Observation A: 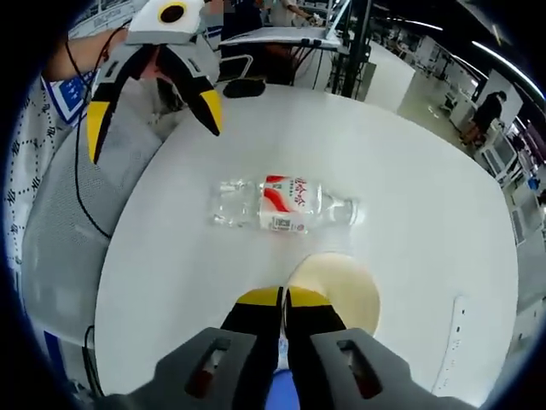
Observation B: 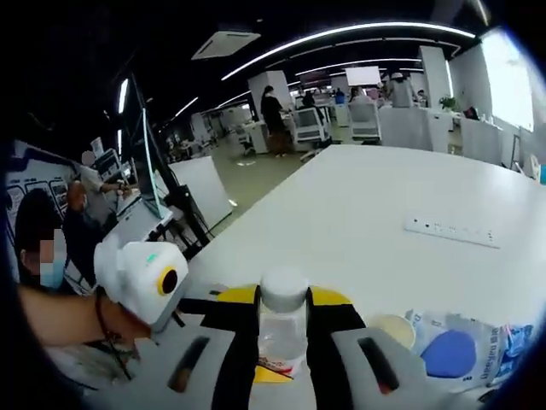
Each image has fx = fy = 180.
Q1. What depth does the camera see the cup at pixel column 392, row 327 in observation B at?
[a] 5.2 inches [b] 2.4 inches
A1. a

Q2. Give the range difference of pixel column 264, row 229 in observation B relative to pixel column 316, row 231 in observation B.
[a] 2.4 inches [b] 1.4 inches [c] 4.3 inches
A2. a

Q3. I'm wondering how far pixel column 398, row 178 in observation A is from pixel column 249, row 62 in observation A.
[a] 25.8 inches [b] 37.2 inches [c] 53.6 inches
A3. c

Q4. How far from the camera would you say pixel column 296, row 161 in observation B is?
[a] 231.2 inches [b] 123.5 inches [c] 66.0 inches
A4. b

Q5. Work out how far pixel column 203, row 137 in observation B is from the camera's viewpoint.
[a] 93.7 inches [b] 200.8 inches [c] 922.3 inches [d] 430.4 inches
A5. b

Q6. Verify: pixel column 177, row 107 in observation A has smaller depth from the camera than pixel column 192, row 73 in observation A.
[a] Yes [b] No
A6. b

